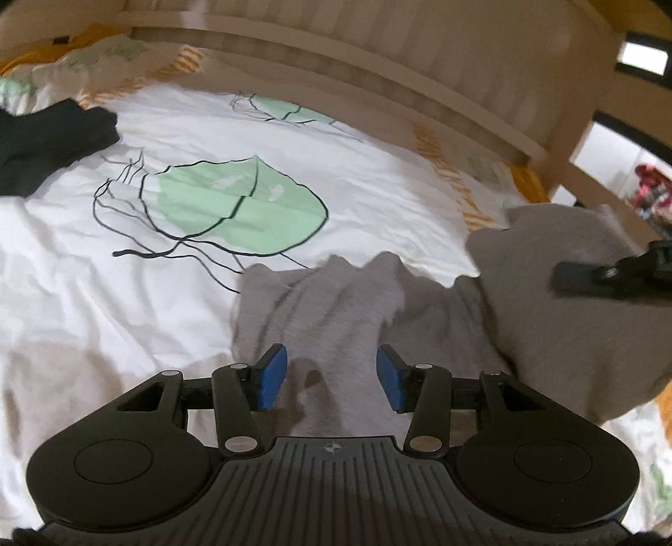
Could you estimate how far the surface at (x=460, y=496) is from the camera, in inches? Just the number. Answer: 1.7
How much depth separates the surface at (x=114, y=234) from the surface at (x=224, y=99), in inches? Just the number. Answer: 15.6
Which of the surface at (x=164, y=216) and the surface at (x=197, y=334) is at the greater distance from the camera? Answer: surface at (x=164, y=216)
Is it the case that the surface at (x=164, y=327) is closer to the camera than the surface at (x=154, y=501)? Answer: No
